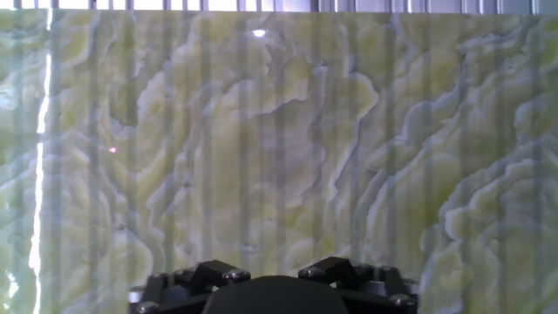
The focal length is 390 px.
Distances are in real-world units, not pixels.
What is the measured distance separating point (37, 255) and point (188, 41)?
0.279 m

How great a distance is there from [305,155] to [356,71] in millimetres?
106

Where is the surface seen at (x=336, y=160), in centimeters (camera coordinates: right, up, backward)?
(6.0, -0.7, -42.7)

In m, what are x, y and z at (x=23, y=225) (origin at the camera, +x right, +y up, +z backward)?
(-0.274, -0.077, -0.420)

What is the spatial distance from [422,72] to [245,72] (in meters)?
0.192

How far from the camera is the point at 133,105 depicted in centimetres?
42.4

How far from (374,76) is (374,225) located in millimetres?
162

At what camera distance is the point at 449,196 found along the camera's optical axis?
16.91 inches

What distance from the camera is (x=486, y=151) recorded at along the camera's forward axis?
43.1 cm

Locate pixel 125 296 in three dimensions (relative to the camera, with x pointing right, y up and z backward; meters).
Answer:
(-0.166, -0.153, -0.421)

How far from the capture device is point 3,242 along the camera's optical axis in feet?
1.378

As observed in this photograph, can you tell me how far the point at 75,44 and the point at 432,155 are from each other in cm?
40.3

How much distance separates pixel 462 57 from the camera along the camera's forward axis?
0.431m

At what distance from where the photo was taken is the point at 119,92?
0.424 m

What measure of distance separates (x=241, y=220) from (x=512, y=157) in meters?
0.302

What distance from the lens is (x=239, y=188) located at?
42.5cm

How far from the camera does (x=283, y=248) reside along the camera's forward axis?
1.396 ft

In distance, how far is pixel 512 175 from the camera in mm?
431
